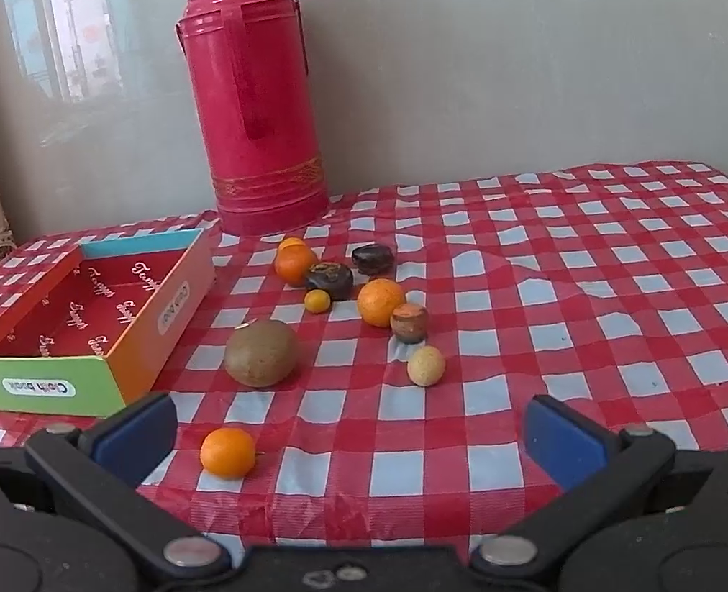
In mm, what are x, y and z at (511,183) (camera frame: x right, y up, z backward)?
(201, 153, -699)

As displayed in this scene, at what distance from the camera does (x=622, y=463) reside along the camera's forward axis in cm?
7.7

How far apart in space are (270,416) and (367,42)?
53.5 cm

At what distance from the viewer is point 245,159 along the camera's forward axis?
2.000ft

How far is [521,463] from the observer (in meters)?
0.285

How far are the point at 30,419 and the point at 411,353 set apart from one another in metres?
0.315

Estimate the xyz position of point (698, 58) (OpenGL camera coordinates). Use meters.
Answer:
(0.504, 0.347, -0.625)

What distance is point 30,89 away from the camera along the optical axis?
722 millimetres

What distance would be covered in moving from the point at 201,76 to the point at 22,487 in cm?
59.3

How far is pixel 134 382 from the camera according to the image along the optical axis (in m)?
0.372

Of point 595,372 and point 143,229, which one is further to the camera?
point 143,229

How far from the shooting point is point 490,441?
305mm

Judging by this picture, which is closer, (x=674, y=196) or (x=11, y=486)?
(x=11, y=486)

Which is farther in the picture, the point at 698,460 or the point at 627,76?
the point at 627,76

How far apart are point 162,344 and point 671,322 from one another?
0.414 metres

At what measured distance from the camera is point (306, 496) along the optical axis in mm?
288

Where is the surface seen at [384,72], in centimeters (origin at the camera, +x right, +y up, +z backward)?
(2.9, 30.7, -69.0)

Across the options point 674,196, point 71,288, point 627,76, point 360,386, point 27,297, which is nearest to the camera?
point 360,386

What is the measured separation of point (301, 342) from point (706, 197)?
20.69 inches

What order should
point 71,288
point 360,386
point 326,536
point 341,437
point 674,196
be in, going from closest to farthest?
point 326,536 → point 341,437 → point 360,386 → point 71,288 → point 674,196

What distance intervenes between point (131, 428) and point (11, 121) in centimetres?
91.7

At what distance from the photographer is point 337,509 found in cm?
28.1

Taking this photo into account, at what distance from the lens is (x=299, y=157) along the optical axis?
0.633m
